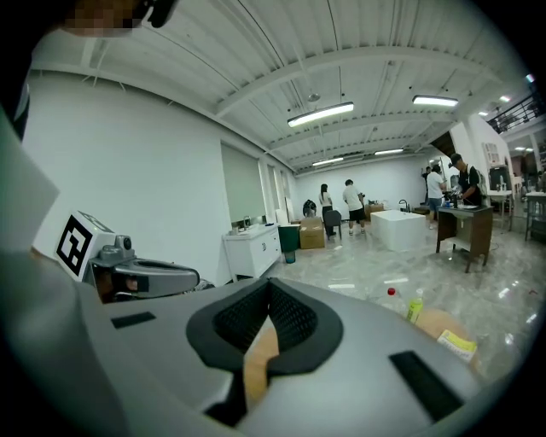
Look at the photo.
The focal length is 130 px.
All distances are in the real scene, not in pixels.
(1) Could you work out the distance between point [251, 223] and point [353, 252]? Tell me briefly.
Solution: As the crow flies, point [251, 223] to point [353, 252] is 2.24 m.
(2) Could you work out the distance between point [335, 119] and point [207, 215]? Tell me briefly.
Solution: As the crow flies, point [335, 119] to point [207, 215] is 3.29 m.
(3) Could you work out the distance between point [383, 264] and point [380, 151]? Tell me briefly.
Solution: As the crow flies, point [383, 264] to point [380, 151] is 4.34 m.
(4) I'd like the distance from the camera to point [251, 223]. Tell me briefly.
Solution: The z-distance from the camera to point [251, 223] is 2.86 m.
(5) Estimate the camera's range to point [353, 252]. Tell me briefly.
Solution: The photo places point [353, 252] at a depth of 2.24 m.
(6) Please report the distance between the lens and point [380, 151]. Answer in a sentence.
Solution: The estimated depth of point [380, 151] from the camera is 3.55 m.
